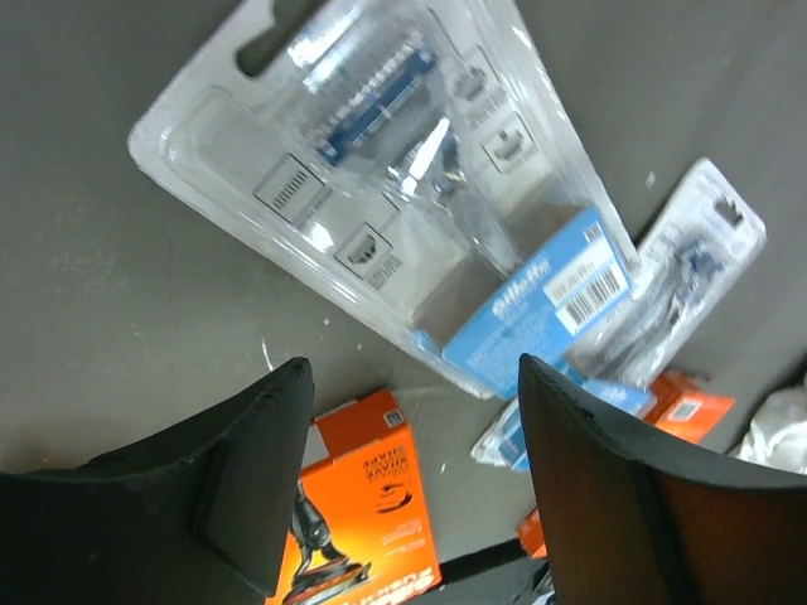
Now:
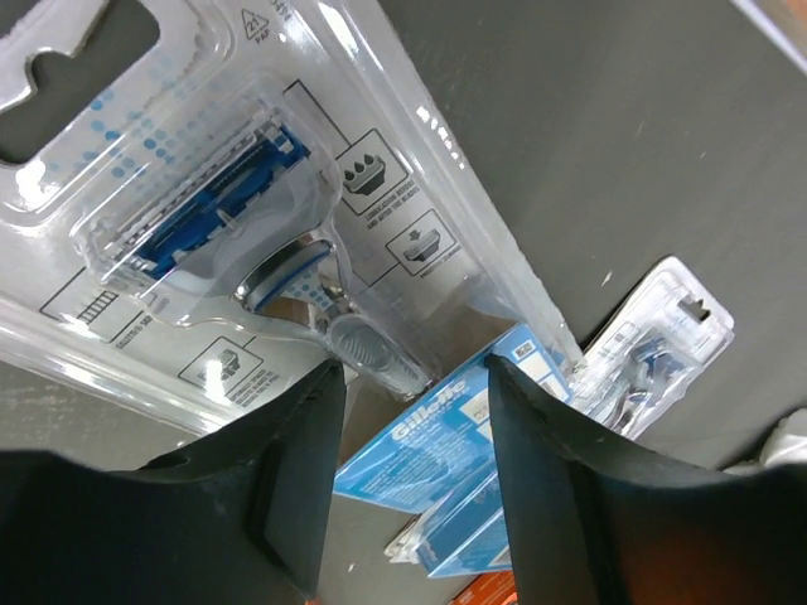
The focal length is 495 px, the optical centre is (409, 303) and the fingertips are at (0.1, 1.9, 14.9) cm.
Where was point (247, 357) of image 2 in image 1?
[381, 242]
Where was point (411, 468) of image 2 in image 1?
[504, 346]
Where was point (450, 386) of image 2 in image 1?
[537, 265]
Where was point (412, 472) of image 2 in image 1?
[505, 350]
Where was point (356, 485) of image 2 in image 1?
[463, 357]
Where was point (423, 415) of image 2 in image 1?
[515, 291]
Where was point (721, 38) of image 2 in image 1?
out of view
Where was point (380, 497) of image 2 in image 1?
[479, 373]
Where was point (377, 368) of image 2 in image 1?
[484, 242]
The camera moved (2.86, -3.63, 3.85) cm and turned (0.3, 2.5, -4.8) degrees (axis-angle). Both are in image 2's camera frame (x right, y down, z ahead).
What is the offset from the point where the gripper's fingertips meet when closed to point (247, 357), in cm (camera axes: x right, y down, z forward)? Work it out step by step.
Match in image 1: (381, 242)
Lens distortion: small
With the camera's turn undone = (381, 242) rotated by (-0.3, -2.5, 4.8) degrees = (364, 241)
Disparity in x = 364 - 247 = 117 px
Pixels from centre = 364 - 409 = -45 px
Depth = (focal length · move right - pixels from centre · move ahead) / disparity = (495 · 2.86 - (-45) · 3.85) / 117 = (1415.7 - (-173.25)) / 117 = 1588.95 / 117 = 13.6 cm
Right of the camera = (x - centre x) · depth / focal length = (247 - 409) · 13.6 / 495 = -4.5 cm
Down from the camera = (y - centre y) · depth / focal length = (357 - 303) · 13.6 / 495 = 1.5 cm
From the fingertips = (right, down, depth) - fingertips = (-4.5, 1.5, 13.6) - (0.1, 1.9, 14.9) = (-4.6, -0.4, -1.3) cm
Between the fingers? maybe
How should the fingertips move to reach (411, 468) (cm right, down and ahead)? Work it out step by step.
Match in image 1: (504, 346)
Lens distortion: small
With the camera's turn undone = (504, 346) rotated by (-0.3, -2.5, 4.8) degrees = (478, 355)
Disparity in y = 355 - 468 = -113 px
Pixels from centre = 355 - 303 = 52 px
Depth = (focal length · move down - pixels from centre · move ahead) / disparity = (495 · (-3.63) - 52 · 3.85) / (-113) = (-1796.85 - 200.2) / (-113) = -1997.05 / (-113) = 17.7 cm
Right of the camera = (x - centre x) · depth / focal length = (411 - 409) · 17.7 / 495 = 0.1 cm
Down from the camera = (y - centre y) · depth / focal length = (468 - 303) · 17.7 / 495 = 5.9 cm
From the fingertips = (right, down, depth) - fingertips = (0.1, 5.9, 17.7) - (0.1, 1.9, 14.9) = (0.0, 4.0, 2.8) cm
Between the fingers? no
